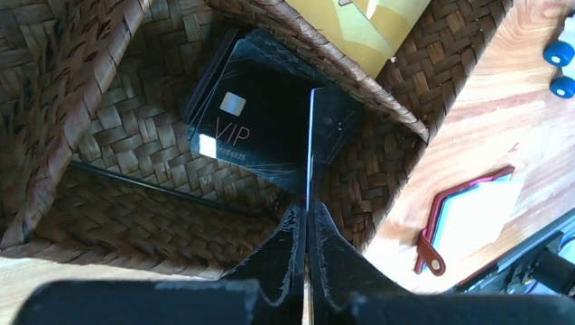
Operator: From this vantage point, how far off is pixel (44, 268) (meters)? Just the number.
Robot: 0.195
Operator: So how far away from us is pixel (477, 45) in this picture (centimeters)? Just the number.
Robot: 19.4
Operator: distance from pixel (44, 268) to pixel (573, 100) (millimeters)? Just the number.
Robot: 614
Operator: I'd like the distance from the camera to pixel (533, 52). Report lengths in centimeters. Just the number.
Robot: 38.6
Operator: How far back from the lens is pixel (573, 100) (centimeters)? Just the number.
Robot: 50.8
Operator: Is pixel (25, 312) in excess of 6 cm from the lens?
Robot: nope
